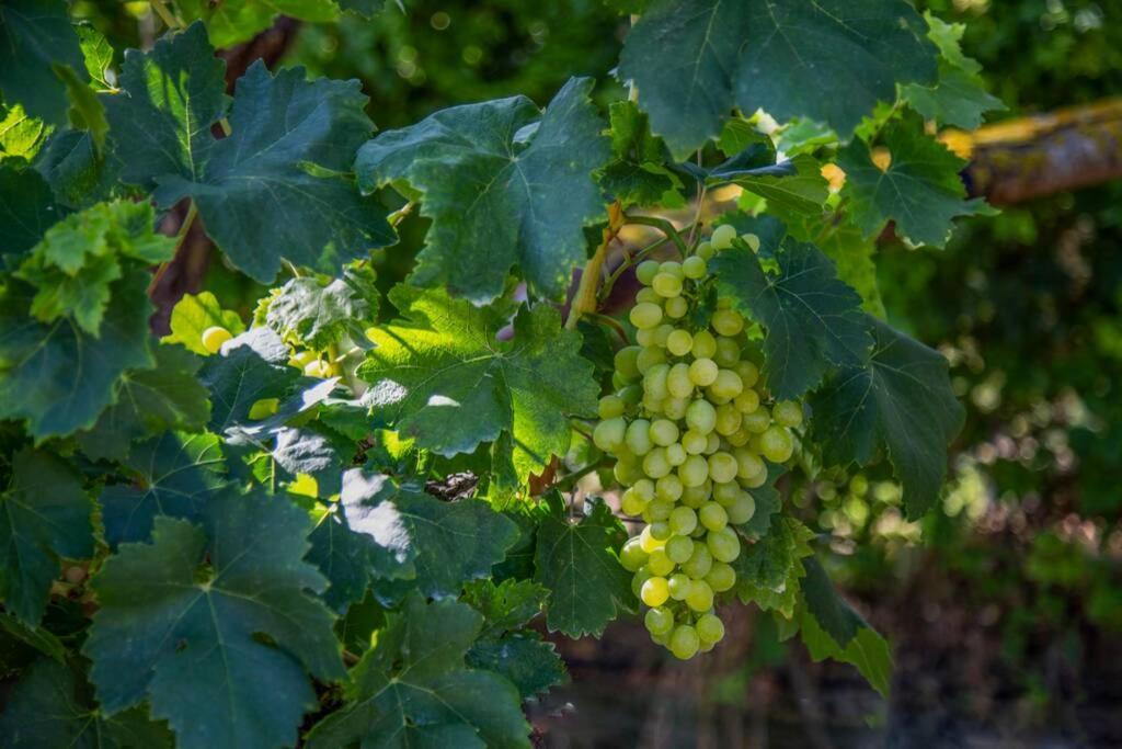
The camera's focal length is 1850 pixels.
Input: Say the depth of the vine stem @ [594, 270].
A: 1.058 m
B: 1.729 m
C: 0.396 m
D: 0.647 m
Output: A: 1.058 m
Input: Any idea how far the vine stem @ [594, 270] is from the bunch of green grapes @ [690, 445]?
A: 0.119 m
B: 0.060 m
Output: A: 0.119 m
Input: In this picture, how far from the camera is the vine leaf @ [499, 189]?
A: 0.985 m
B: 1.408 m
C: 2.012 m
D: 0.690 m
Output: A: 0.985 m
